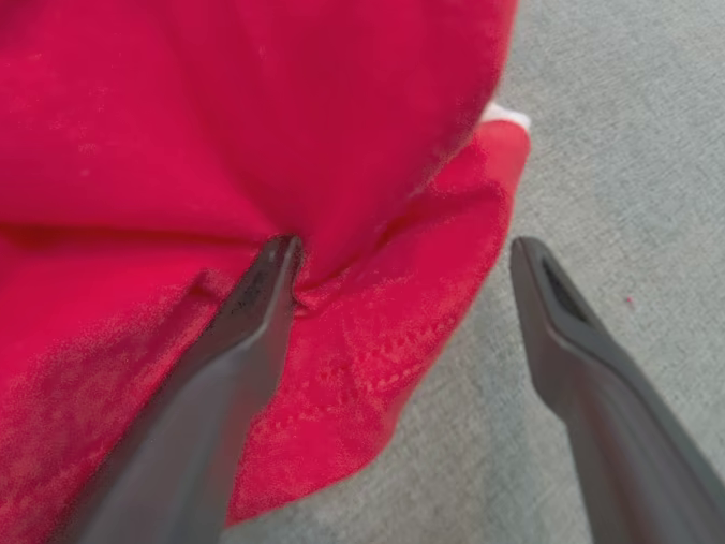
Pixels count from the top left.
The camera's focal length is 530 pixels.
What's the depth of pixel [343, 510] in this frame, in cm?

9 cm

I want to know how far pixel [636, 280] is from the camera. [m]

0.14 m

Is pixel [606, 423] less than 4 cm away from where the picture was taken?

no

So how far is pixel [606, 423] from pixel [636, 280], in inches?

3 in

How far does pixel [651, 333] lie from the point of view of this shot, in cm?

13 cm

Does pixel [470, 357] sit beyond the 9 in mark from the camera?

no

